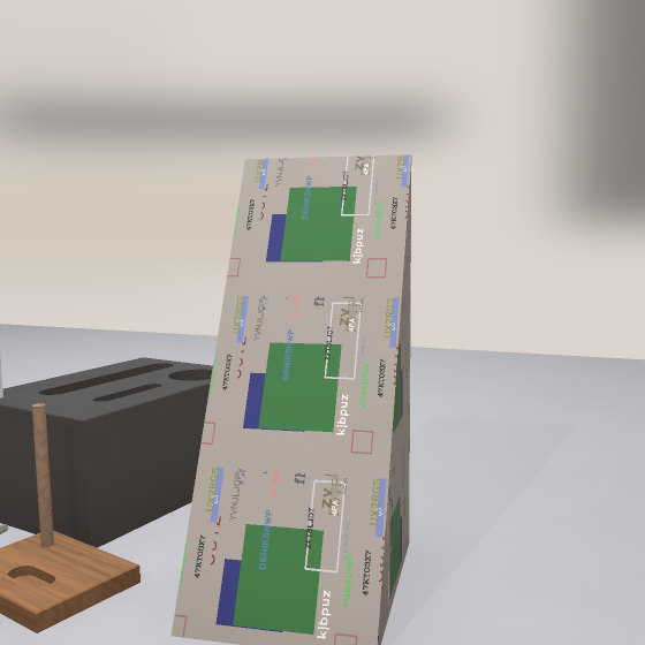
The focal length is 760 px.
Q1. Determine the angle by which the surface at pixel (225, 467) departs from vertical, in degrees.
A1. 29

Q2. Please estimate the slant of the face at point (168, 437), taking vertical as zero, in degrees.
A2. 0

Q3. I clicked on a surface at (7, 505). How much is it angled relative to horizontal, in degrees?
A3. 90

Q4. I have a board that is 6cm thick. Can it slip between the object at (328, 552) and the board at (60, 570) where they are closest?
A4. nope

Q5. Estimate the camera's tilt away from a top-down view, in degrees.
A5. 82

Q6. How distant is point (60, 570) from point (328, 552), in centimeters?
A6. 12

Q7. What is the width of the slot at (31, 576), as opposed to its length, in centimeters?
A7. 1

